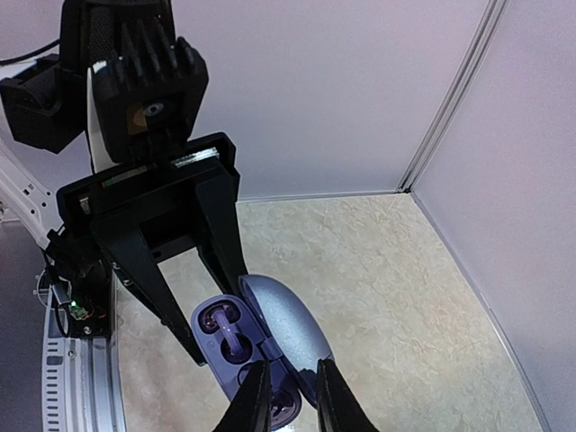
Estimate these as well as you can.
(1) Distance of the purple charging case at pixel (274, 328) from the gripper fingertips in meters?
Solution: The gap between the jaw tips and the purple charging case is about 0.018 m.
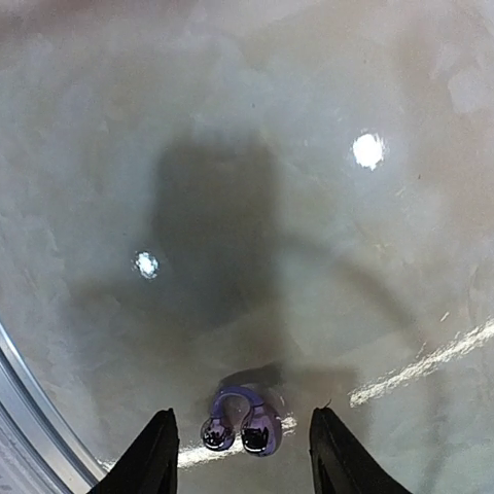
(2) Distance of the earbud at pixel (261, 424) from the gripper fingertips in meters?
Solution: The gap between the jaw tips and the earbud at pixel (261, 424) is about 0.011 m.
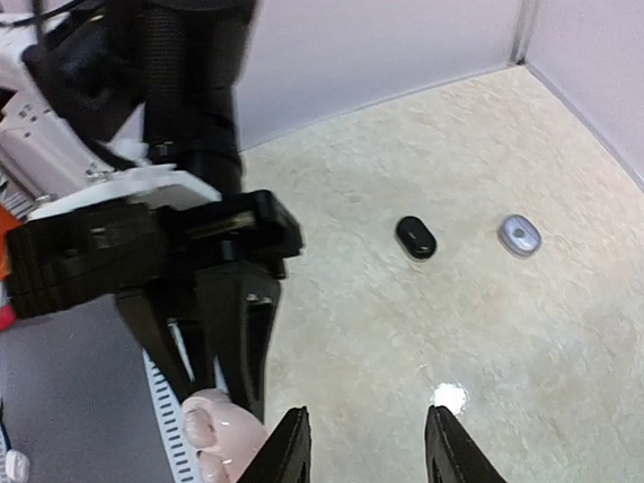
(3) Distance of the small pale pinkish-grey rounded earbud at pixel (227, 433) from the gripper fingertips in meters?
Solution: The gap between the jaw tips and the small pale pinkish-grey rounded earbud at pixel (227, 433) is about 0.069 m.
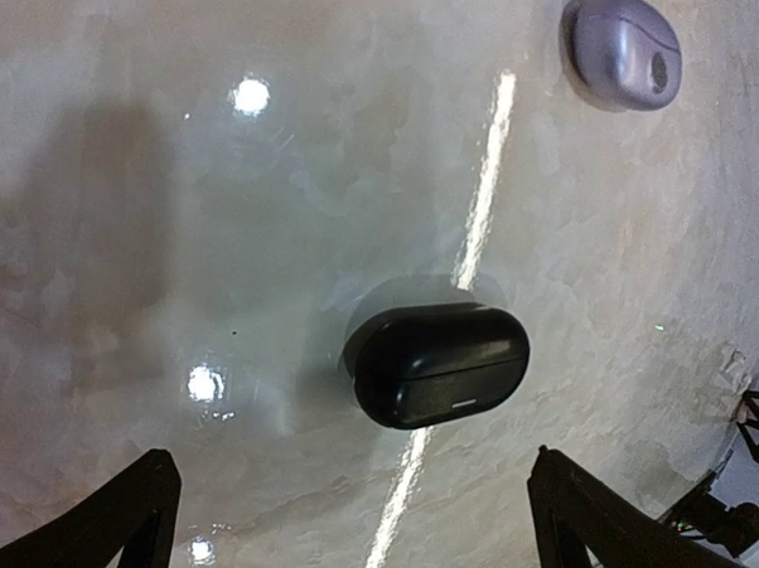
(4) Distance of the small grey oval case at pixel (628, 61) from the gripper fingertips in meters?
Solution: The gap between the jaw tips and the small grey oval case at pixel (628, 61) is about 0.165 m.
